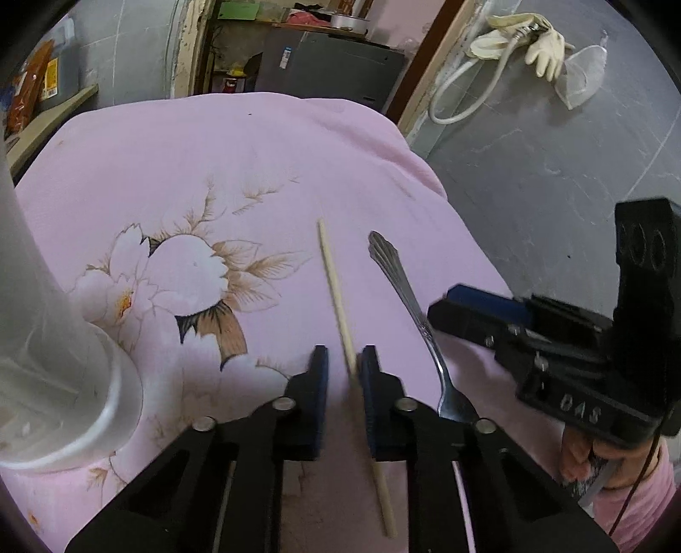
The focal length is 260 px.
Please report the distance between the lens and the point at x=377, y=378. Its depth is about 9.5 cm.
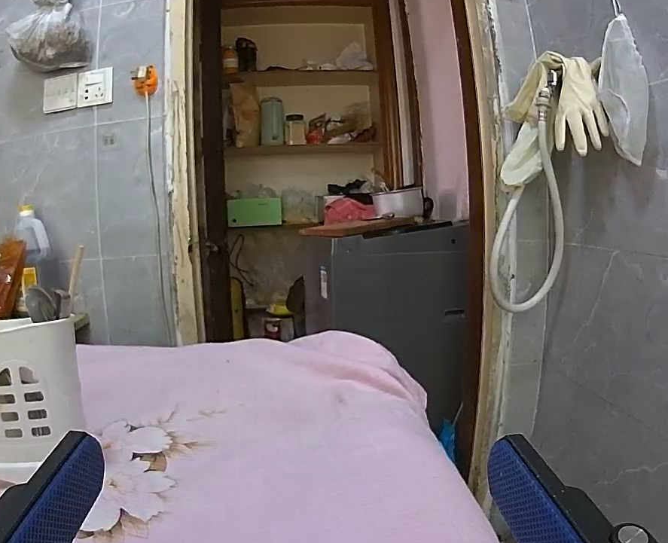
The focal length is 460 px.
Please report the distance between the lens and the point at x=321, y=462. Its depth is about 33.8 cm.
